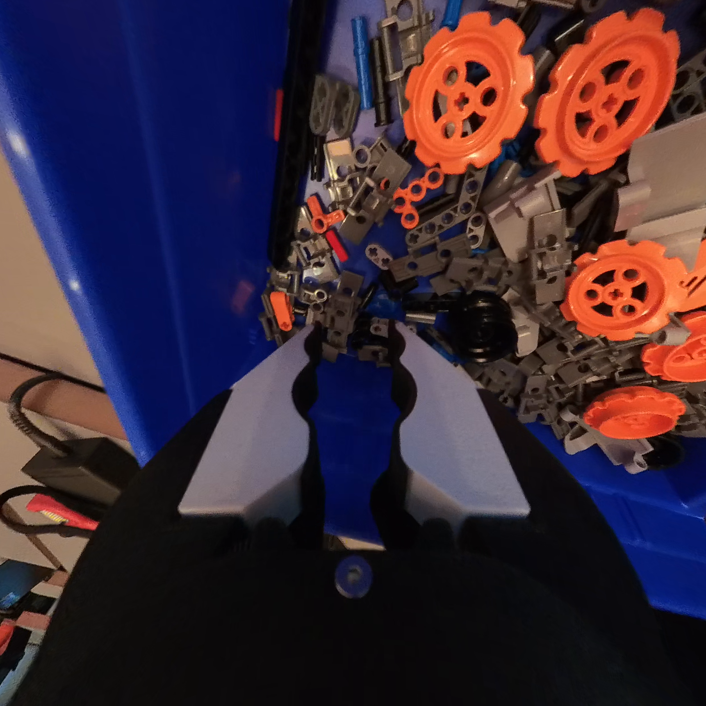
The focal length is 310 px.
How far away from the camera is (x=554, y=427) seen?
0.19m

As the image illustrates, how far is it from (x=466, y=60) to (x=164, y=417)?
15.3 cm

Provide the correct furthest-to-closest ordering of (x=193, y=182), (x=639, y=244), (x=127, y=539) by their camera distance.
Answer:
(x=639, y=244)
(x=193, y=182)
(x=127, y=539)

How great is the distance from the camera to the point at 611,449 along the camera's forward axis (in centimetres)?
18.4

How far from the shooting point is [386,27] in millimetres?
102

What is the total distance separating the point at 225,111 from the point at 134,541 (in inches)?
4.30

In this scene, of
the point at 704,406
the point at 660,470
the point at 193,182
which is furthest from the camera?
the point at 660,470

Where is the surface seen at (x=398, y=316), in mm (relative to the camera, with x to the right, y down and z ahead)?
(26, -20, 177)

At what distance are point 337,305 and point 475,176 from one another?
81 millimetres

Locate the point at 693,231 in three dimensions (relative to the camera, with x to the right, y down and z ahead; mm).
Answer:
(125, -45, 115)

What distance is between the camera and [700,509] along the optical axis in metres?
0.18

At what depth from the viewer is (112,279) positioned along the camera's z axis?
0.07 m

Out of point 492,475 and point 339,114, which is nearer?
point 492,475

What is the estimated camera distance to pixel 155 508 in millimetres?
62

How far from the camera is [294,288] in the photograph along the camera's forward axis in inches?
6.57

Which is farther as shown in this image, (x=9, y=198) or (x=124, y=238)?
(x=9, y=198)

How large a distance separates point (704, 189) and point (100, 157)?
0.584 feet

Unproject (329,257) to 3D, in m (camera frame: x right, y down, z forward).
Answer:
(-0.012, -0.048, 0.158)

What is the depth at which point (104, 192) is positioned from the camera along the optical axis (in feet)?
0.21

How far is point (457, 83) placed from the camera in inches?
3.95

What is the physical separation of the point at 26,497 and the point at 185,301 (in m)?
0.47

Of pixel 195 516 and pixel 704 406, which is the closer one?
pixel 195 516

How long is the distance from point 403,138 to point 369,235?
0.04m
